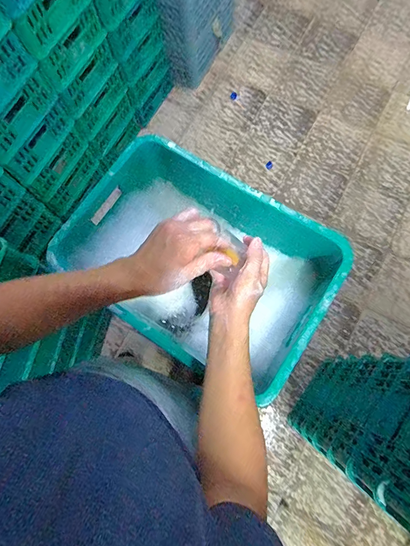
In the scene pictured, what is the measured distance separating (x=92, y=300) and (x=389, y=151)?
1846mm

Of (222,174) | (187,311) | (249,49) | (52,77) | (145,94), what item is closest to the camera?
(222,174)

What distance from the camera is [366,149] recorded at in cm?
172.6

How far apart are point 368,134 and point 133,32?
127.5 centimetres

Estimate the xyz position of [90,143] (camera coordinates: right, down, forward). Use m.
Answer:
(-0.525, -0.592, 1.487)

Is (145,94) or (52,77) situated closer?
(52,77)

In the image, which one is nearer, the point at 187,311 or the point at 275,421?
the point at 187,311

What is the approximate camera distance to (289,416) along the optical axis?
4.512 feet

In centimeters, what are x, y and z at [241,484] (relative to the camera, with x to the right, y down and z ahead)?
(4.5, 26.5, 40.7)

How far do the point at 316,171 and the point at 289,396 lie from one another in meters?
1.126

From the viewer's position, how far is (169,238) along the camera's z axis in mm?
399

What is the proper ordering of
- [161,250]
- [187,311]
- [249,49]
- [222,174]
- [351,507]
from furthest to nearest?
[249,49]
[351,507]
[187,311]
[222,174]
[161,250]

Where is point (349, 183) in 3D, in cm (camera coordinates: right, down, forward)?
(73.9, -45.6, 166.5)

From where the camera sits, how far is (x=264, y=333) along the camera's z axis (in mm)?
734

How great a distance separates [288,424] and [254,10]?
2361mm

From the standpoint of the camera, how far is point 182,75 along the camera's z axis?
1787 millimetres

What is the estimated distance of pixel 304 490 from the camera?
1346 mm

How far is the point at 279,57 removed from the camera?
76.06 inches

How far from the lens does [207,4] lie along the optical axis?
160.5 centimetres

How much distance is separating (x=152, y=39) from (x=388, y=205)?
4.533 ft

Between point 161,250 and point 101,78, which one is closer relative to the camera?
point 161,250

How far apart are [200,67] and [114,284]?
1846 mm

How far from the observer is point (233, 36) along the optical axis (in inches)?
77.13
